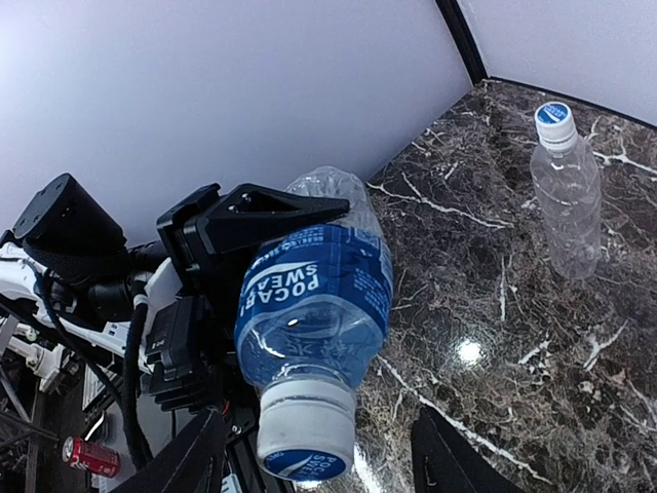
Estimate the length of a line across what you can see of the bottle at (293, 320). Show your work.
Real size ≈ 5.7 cm
Endpoints: (239, 312), (386, 335)
Size in pixels = √((386 − 239)² + (335 − 312)²) = 149 px
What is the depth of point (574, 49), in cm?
39.7
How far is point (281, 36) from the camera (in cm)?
49.5
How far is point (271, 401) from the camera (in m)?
0.101
